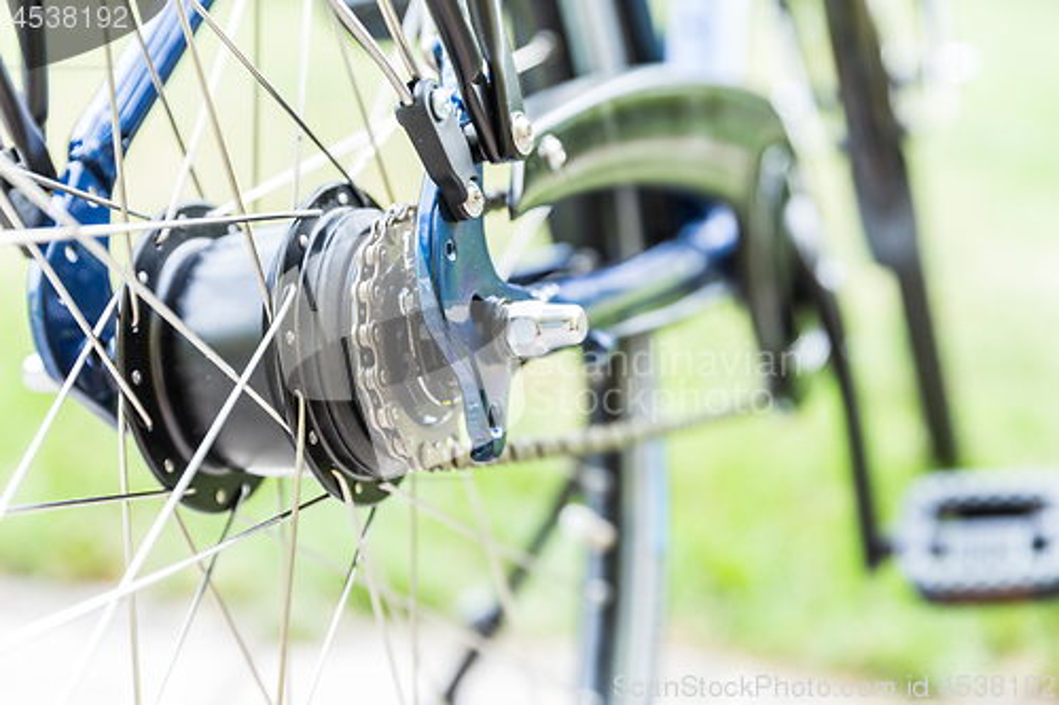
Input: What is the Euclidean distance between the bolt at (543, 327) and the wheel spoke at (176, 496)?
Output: 4.7 inches.
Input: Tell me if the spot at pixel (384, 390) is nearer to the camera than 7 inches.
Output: Nope.
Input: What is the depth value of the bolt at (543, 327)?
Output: 16.6 inches.
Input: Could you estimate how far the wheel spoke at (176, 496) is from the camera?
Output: 15.9 inches.
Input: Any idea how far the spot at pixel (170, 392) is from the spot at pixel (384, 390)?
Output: 2.6 inches.
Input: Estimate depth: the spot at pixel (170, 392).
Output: 16.5 inches.
